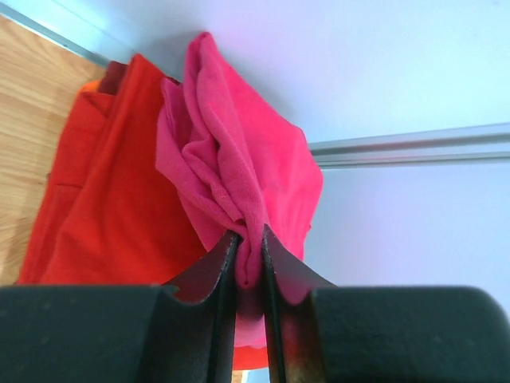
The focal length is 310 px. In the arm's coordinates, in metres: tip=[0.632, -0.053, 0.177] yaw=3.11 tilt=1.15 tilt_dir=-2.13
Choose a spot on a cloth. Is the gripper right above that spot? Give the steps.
Cloth: pixel (241, 167)
Going straight down, the gripper lands at: (147, 223)
Error right in the image ≈ -0.008 m, after correcting for the viewing angle (in raw pixels, the point is right of the landing spot)
Error up in the image ≈ 0.030 m
Image right, in the arm's axes = (cos(yaw), sin(yaw)) = (cos(3.11), sin(3.11)) = (-1.000, 0.032)
Image up, in the arm's axes = (-sin(yaw), cos(yaw)) = (-0.032, -1.000)
Move = error right · image right + error up · image up = -0.008 · (-1.000, 0.032) + 0.030 · (-0.032, -1.000) = (0.007, -0.030) m
Goal = tip + move = (0.632, -0.053) + (0.007, -0.030) = (0.639, -0.083) m
Length of the move = √(0.007² + (-0.030)²) = 0.031 m
Lined up (within 0.02 m)? 0.031 ≥ 0.02, so no
